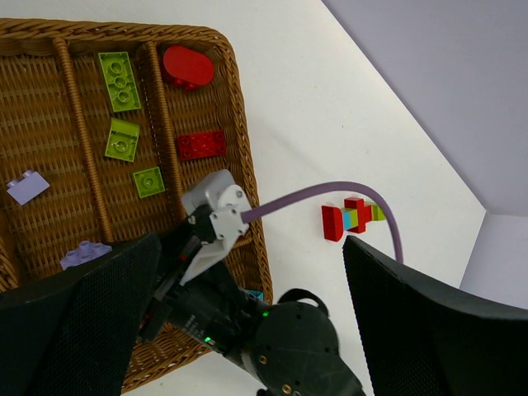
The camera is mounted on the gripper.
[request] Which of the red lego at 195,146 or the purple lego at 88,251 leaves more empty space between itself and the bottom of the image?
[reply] the red lego
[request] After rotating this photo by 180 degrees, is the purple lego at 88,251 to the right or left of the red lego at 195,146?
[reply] right
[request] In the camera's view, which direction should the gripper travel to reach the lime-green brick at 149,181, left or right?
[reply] left
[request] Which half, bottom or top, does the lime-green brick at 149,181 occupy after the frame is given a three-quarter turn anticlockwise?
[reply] top
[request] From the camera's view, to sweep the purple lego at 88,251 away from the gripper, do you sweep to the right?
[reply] no
